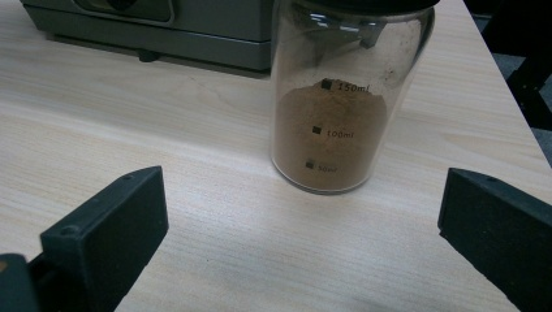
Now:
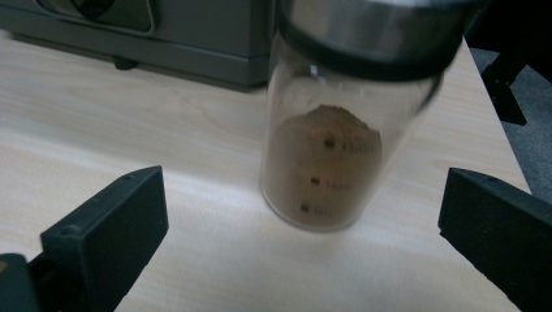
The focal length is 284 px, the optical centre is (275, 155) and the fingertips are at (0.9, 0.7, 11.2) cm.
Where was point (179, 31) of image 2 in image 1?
[195, 20]
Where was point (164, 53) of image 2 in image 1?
[182, 43]
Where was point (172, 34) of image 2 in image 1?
[189, 23]
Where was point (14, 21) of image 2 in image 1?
[54, 22]
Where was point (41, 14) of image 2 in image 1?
[76, 13]
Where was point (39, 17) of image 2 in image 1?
[75, 16]
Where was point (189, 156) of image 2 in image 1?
[204, 130]
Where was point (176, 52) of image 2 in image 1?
[193, 41]
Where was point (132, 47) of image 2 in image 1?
[154, 38]
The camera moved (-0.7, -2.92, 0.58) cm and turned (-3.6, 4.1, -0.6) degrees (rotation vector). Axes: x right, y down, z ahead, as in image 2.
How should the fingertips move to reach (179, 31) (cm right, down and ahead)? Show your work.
Match in image 1: (195, 20)
Lens distortion: small
Without the rotation = (195, 20) rotated by (3.6, -4.1, 0.6) degrees = (171, -7)
Shift in y = -7 − 31 = -38 px
Pixels from centre = -7 − 155 = -162 px
Depth = (focal length × move down − pixels from centre × move ahead) ÷ shift = (284 × (-2.92) − (-162) × 0.58) ÷ (-38) = (-829.28 − (-93.96)) ÷ (-38) = -735.32 ÷ (-38) = 19.4 cm
Right of the camera = (x − centre x) × depth ÷ focal length = (179 − 275) × 19.4 ÷ 284 = -6.6 cm
Down from the camera = (y − centre y) × depth ÷ focal length = (31 − 155) × 19.4 ÷ 284 = -8.5 cm
From the fingertips = (right, down, depth) − fingertips = (-6.6, -8.5, 19.4) − (0.9, 0.7, 11.2) = (-7.5, -9.2, 8.2) cm
Between the fingers? no
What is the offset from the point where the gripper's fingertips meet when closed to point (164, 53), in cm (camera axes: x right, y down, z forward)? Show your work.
Match in image 1: (182, 43)
Lens distortion: small
Without the rotation = (182, 43) rotated by (3.6, -4.1, 0.6) degrees = (157, 17)
Shift in y = 17 − 53 = -36 px
Pixels from centre = 17 − 155 = -138 px
Depth = (focal length × move down − pixels from centre × move ahead) ÷ shift = (284 × (-2.92) − (-138) × 0.58) ÷ (-36) = (-829.28 − (-80.04)) ÷ (-36) = -749.24 ÷ (-36) = 20.8 cm
Right of the camera = (x − centre x) × depth ÷ focal length = (164 − 275) × 20.8 ÷ 284 = -8.1 cm
Down from the camera = (y − centre y) × depth ÷ focal length = (53 − 155) × 20.8 ÷ 284 = -7.5 cm
From the fingertips = (right, down, depth) − fingertips = (-8.1, -7.5, 20.8) − (0.9, 0.7, 11.2) = (-9.0, -8.2, 9.6) cm
Between the fingers? no
